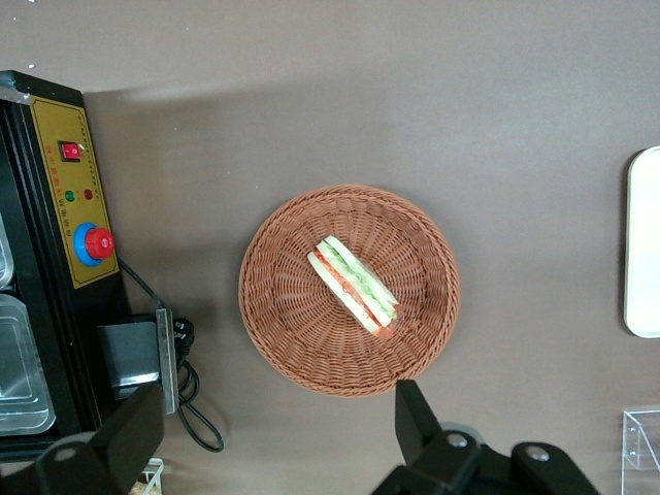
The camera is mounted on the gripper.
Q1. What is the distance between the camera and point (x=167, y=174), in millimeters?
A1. around 568 millimeters

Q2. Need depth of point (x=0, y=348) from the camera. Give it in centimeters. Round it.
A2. around 51 centimeters

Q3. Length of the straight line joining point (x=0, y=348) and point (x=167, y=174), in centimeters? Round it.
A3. around 31 centimeters

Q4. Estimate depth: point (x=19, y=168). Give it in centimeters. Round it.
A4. around 43 centimeters

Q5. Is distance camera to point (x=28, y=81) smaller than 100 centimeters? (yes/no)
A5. yes

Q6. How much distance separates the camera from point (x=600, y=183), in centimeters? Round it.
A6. around 53 centimeters

